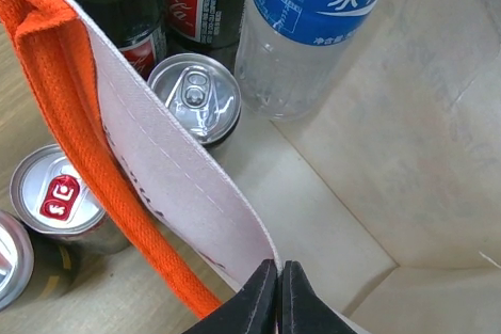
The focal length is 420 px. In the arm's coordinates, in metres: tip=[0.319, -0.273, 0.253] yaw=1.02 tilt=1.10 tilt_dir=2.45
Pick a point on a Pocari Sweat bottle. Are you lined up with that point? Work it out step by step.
Pocari Sweat bottle: pixel (308, 2)
Going straight down, the gripper lands at: (221, 290)
Offset right in the picture: about 0.013 m
Offset up in the picture: about 0.118 m
Picture right, in the arm's axes = (cos(yaw), sin(yaw)) = (cos(1.02), sin(1.02)) = (0.523, 0.852)
Picture up, in the arm's axes = (-sin(yaw), cos(yaw)) = (-0.852, 0.523)
Move = offset right * picture right + offset up * picture up = 0.013 * (0.523, 0.852) + 0.118 * (-0.852, 0.523) = (-0.094, 0.073) m
Goal = tip + move = (0.319, -0.273) + (-0.094, 0.073) = (0.225, -0.200) m
Distance to move = sqrt((-0.094)^2 + 0.073^2) = 0.119 m
Lined up (within 0.02 m)? 0.119 >= 0.02, so no
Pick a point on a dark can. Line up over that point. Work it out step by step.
Dark can: pixel (7, 264)
Going straight down, the gripper lands at: (221, 290)
Offset right in the picture: about -0.117 m
Offset up in the picture: about 0.007 m
Picture right, in the arm's axes = (cos(yaw), sin(yaw)) = (cos(1.02), sin(1.02)) = (0.523, 0.852)
Picture up, in the arm's axes = (-sin(yaw), cos(yaw)) = (-0.852, 0.523)
Move = offset right * picture right + offset up * picture up = -0.117 * (0.523, 0.852) + 0.007 * (-0.852, 0.523) = (-0.067, -0.096) m
Goal = tip + move = (0.319, -0.273) + (-0.067, -0.096) = (0.252, -0.369) m
Distance to move = sqrt((-0.067)^2 + (-0.096)^2) = 0.117 m
Lined up before the move (within 0.02 m)? 0.117 >= 0.02, so no
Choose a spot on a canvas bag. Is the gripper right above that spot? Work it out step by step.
Canvas bag: pixel (448, 219)
Going straight down, the gripper lands at: (221, 290)
Offset right in the picture: about 0.150 m
Offset up in the picture: about 0.049 m
Picture right, in the arm's axes = (cos(yaw), sin(yaw)) = (cos(1.02), sin(1.02)) = (0.523, 0.852)
Picture up, in the arm's axes = (-sin(yaw), cos(yaw)) = (-0.852, 0.523)
Move = offset right * picture right + offset up * picture up = 0.150 * (0.523, 0.852) + 0.049 * (-0.852, 0.523) = (0.037, 0.153) m
Goal = tip + move = (0.319, -0.273) + (0.037, 0.153) = (0.356, -0.120) m
Distance to move = sqrt(0.037^2 + 0.153^2) = 0.157 m
Lined up (within 0.02 m)? 0.157 >= 0.02, so no
